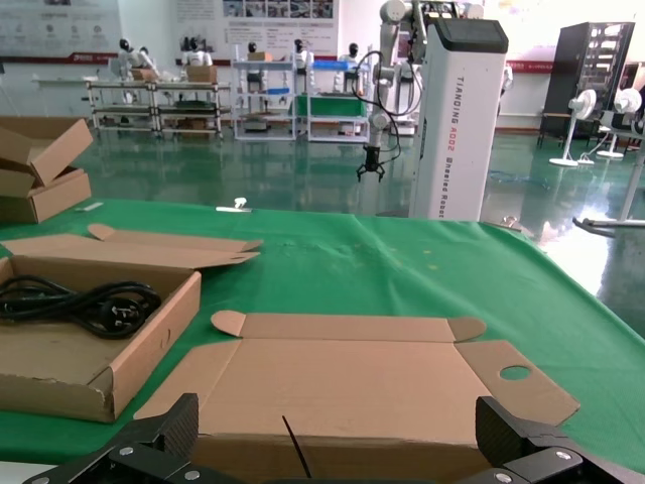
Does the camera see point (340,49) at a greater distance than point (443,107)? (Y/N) Y
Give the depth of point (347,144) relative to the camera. 4.52 m
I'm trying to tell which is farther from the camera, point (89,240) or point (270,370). point (89,240)
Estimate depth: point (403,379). 0.35 m
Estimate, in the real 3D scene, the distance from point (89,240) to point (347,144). 4.12 m
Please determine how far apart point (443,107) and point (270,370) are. 1.34 m
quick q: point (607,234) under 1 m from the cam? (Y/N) N
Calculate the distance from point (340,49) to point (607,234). 3.66 m
